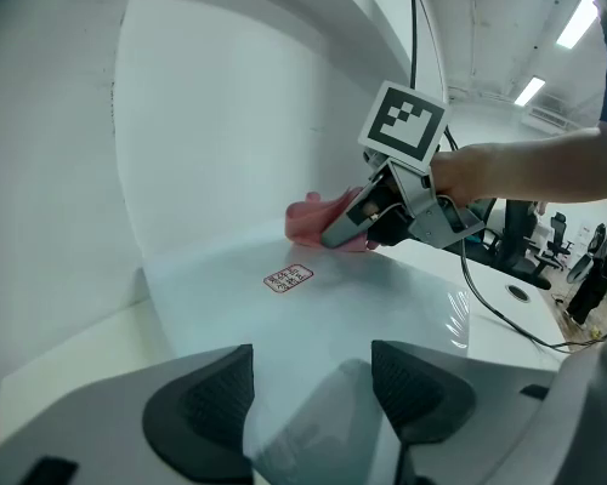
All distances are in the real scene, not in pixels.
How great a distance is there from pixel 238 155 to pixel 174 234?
0.835 feet

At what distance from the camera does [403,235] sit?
202 mm

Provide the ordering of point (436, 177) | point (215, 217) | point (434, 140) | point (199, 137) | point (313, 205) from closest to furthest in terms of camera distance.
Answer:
point (434, 140) → point (436, 177) → point (313, 205) → point (199, 137) → point (215, 217)

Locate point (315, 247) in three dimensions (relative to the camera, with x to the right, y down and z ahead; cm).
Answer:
(1.3, 0.6, 20.7)

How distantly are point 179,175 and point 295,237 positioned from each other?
1.100 feet

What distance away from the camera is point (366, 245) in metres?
0.197

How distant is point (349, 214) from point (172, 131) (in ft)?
1.316

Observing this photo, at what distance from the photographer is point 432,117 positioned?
0.114 metres

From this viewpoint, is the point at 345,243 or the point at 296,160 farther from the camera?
the point at 296,160

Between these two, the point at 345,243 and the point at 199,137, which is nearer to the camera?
the point at 345,243

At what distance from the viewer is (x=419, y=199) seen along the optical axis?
5.32 inches

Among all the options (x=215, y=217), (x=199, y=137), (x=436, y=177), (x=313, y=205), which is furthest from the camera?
(x=215, y=217)

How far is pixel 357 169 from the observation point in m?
0.955

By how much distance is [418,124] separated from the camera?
0.395 feet

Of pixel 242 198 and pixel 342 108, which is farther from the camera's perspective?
pixel 342 108

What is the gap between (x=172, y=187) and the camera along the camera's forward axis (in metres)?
0.352

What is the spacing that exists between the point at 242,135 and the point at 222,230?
10.21 inches

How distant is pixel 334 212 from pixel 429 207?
0.321 feet

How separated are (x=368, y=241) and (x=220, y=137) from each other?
423mm

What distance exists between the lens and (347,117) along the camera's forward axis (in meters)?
0.743

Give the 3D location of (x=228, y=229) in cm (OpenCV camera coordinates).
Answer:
(-20.8, -3.7, 49.5)

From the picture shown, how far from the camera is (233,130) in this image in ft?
1.363

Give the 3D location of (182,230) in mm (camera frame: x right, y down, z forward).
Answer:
(-288, -31, 397)
